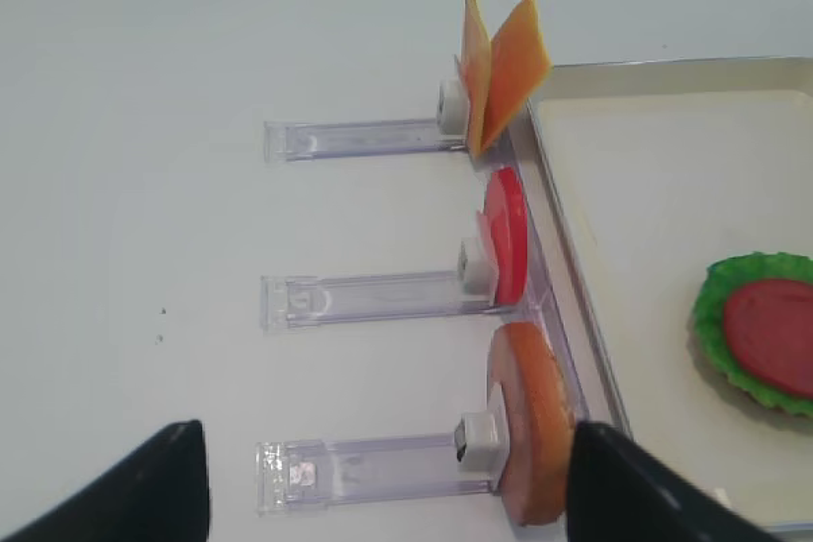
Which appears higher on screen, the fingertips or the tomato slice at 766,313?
the tomato slice at 766,313

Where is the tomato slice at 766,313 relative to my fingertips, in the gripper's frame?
22.0 centimeters to the right, then 7.9 centimeters down, then 24.6 centimeters forward

